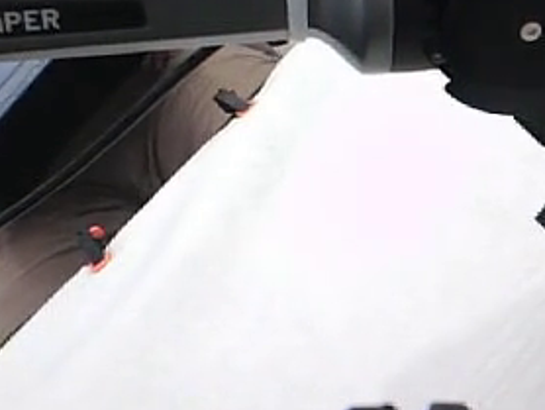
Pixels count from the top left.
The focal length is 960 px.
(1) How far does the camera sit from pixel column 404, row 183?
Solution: 25.2 inches
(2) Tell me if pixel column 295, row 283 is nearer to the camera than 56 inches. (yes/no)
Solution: yes
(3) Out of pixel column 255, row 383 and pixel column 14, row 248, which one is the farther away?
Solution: pixel column 14, row 248
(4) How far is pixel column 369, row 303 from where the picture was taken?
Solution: 22.9 inches
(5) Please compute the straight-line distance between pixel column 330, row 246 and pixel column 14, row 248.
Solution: 25.2 inches
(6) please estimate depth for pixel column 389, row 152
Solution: 26.5 inches
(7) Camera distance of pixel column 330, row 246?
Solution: 25.2 inches
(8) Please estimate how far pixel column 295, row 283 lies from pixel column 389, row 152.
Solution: 4.6 inches
